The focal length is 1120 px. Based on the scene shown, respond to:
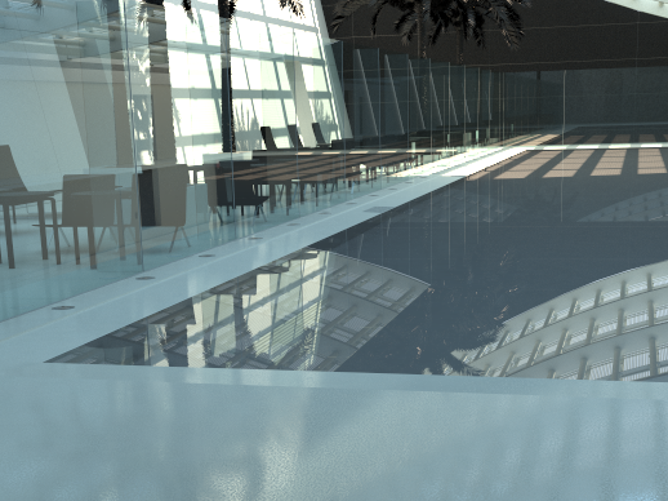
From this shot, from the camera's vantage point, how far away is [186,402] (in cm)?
621

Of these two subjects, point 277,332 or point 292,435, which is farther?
point 277,332

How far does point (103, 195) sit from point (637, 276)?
199 inches

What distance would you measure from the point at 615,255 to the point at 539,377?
18.9 feet

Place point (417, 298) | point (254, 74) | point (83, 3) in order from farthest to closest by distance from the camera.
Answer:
point (254, 74)
point (83, 3)
point (417, 298)

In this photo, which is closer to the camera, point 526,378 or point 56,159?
point 526,378

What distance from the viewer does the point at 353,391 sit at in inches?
249

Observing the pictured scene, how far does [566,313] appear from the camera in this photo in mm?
8848

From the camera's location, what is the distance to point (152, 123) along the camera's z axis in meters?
11.9

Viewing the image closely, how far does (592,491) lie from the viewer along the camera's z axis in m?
4.56

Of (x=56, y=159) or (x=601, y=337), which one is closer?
(x=601, y=337)

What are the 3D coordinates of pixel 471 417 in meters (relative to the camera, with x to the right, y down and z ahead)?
(0.71, 0.86, 5.73)

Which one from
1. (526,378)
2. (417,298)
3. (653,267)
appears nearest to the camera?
(526,378)

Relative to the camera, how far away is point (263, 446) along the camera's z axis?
17.5ft

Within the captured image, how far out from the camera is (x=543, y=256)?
12.2 metres

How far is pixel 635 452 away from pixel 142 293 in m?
6.13

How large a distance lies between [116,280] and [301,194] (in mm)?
6440

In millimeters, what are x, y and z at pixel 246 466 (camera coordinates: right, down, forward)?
(-394, 974, 5004)

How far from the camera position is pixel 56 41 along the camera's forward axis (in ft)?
32.6

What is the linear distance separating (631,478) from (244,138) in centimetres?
1048

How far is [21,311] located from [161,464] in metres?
4.54

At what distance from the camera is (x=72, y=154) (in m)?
10.2

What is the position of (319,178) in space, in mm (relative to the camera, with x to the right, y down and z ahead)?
(-238, -1100, 18074)
